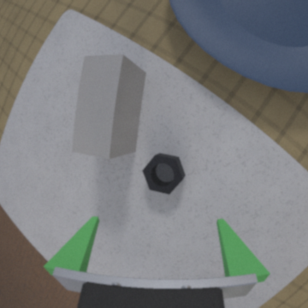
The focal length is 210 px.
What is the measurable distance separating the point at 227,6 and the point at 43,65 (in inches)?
8.86

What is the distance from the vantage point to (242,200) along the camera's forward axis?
17.8cm

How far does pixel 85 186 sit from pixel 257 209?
0.180m

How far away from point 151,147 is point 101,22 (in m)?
0.154

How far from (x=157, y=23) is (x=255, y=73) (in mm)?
110

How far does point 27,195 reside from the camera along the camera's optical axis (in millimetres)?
257

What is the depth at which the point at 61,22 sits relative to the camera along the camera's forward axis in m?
0.215

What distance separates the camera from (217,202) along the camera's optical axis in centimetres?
18.5

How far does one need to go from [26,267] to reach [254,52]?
2.041 metres

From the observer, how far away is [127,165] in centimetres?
20.6

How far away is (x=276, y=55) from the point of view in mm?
148

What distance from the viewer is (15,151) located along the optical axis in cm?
25.6

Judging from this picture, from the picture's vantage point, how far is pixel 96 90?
0.487 ft

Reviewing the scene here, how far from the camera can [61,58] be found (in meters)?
0.218

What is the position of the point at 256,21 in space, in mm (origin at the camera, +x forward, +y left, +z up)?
(153, -93, 126)

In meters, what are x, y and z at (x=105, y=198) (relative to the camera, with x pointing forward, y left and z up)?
(0.218, 0.053, -0.047)

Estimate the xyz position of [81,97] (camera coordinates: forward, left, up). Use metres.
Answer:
(0.153, 0.057, 0.044)

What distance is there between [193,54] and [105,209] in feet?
0.598
